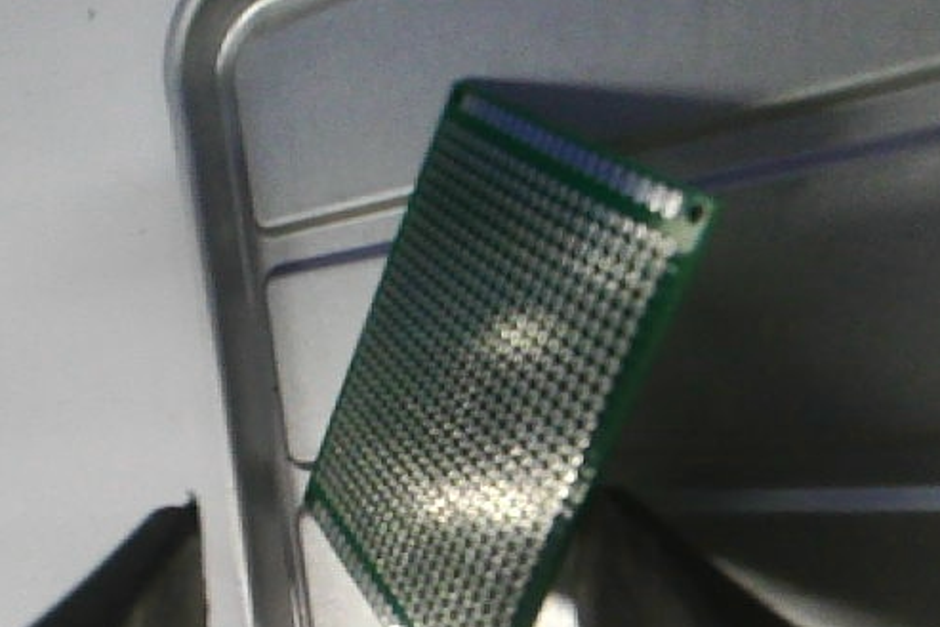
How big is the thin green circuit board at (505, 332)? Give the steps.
Physical size ≈ 7.1 cm
Edge pixels: (381, 617), (586, 147)
Size in pixels = sqrt((586 - 381)^2 + (617 - 147)^2) = 513 px
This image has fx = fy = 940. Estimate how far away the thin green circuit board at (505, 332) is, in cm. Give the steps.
Depth = focal length * physical size / size in pixels = 940 * 7.1 / 513 = 13.0 cm
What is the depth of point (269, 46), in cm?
17.0
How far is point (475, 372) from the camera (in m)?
0.125
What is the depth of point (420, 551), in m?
0.129
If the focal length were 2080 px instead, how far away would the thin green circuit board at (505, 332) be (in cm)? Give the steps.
Depth = focal length * physical size / size in pixels = 2080 * 7.1 / 513 = 28.8 cm
